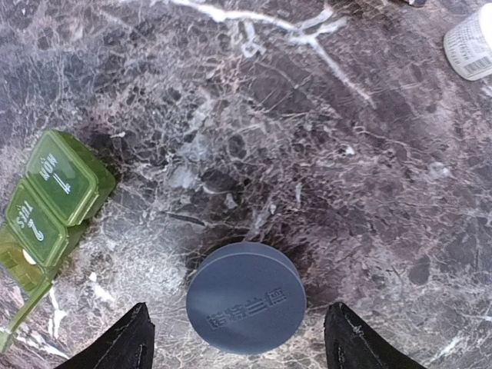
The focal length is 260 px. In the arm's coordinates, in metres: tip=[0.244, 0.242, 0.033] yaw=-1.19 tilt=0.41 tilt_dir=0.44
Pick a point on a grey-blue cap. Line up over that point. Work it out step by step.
Grey-blue cap: at (246, 295)
Spot straight below the gripper: (240, 309)
Gap right in the image ~ 0.003 m
Gap up in the image ~ 0.006 m
Image right, in the arm's axes = (cos(yaw), sin(yaw)) = (cos(-1.19), sin(-1.19)) = (0.372, -0.928)
Image up, in the arm's axes = (-sin(yaw), cos(yaw)) = (0.928, 0.372)
Move = gap right * image right + gap up * image up = 0.003 * (0.372, -0.928) + 0.006 * (0.928, 0.372) = (0.007, -0.001) m
New position = tip + move = (0.244, 0.242) + (0.007, -0.001) = (0.251, 0.241) m
Length of the move = sqrt(0.007**2 + (-0.001)**2) = 0.007 m
Lined up to begin with (within 0.02 m)? 0.007 < 0.02, so yes
